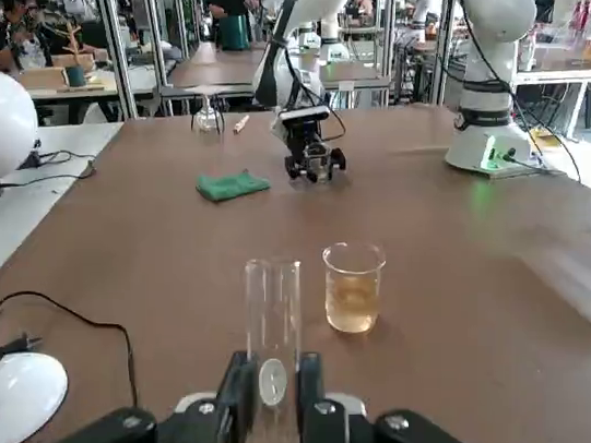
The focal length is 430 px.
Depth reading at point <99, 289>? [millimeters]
roughly 641 mm

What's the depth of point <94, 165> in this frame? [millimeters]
roughly 1145 mm

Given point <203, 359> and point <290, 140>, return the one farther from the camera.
point <290, 140>

